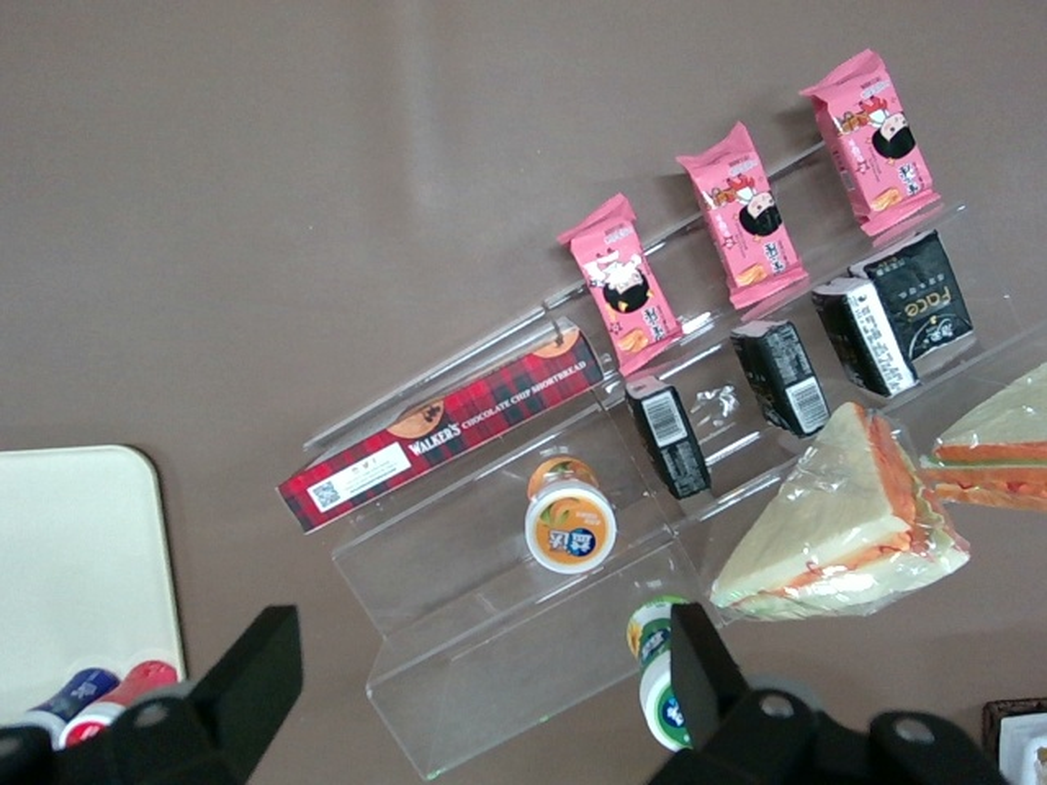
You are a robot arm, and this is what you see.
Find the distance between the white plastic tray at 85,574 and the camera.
56.6 centimetres.
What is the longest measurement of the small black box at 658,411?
8.3 centimetres.
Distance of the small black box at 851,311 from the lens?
38.7 centimetres.
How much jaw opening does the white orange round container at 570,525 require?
5.2 centimetres.
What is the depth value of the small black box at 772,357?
38.9 centimetres.
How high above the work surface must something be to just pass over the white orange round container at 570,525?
17.5 centimetres.
